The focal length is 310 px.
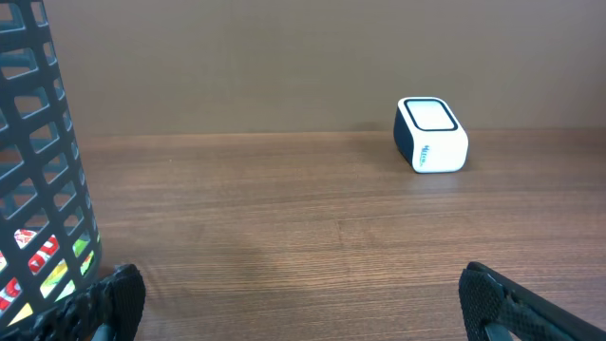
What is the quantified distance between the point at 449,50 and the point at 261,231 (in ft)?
1.556

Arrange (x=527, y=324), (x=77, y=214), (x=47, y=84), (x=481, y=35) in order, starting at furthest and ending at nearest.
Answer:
(x=481, y=35) > (x=77, y=214) > (x=47, y=84) > (x=527, y=324)

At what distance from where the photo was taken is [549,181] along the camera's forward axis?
0.471 m

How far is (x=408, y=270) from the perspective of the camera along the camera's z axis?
0.319m

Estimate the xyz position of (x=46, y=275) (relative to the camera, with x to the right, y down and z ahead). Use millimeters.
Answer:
(-167, 69, 199)

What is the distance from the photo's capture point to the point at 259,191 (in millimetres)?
442

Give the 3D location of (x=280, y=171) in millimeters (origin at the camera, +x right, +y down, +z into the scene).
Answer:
(-35, 2, 492)

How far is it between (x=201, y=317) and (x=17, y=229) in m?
0.155

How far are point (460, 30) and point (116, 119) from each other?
65.8cm

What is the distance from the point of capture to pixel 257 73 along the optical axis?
1.846ft

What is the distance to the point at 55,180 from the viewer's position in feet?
0.680

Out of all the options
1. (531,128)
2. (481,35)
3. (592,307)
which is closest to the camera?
(592,307)

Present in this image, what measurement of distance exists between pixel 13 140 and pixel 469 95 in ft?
2.216

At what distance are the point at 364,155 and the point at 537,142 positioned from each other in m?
0.355

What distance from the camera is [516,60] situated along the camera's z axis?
579 mm

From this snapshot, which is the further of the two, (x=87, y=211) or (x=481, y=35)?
(x=481, y=35)

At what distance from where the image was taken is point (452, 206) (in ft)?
1.358

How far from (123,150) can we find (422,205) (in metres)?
0.508

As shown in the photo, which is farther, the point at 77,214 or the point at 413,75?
the point at 413,75

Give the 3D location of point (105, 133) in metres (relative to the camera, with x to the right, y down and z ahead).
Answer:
(-0.388, -0.073, 0.604)

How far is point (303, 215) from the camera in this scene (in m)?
0.397

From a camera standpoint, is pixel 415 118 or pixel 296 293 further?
pixel 415 118

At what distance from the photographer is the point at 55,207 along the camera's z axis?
0.209 metres
